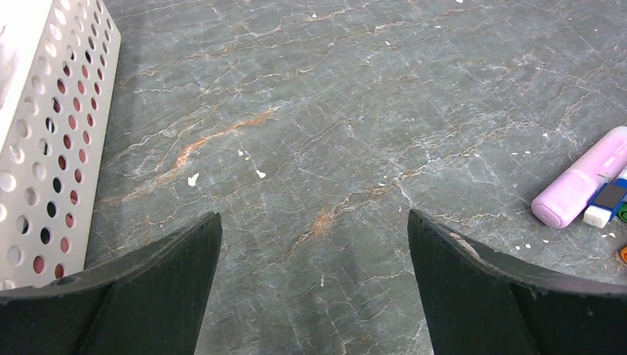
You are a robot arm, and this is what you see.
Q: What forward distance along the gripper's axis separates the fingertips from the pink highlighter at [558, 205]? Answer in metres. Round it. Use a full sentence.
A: Measured along the approach axis, the fingertips are short of the pink highlighter by 0.03 metres.
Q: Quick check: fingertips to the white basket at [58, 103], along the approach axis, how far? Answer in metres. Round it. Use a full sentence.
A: The gripper's remaining advance to be level with the white basket is 0.07 metres.
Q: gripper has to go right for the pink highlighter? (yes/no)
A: yes
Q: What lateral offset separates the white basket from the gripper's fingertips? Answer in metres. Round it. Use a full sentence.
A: The sideways correction needed to align the end effector with the white basket is 0.15 metres to the left.
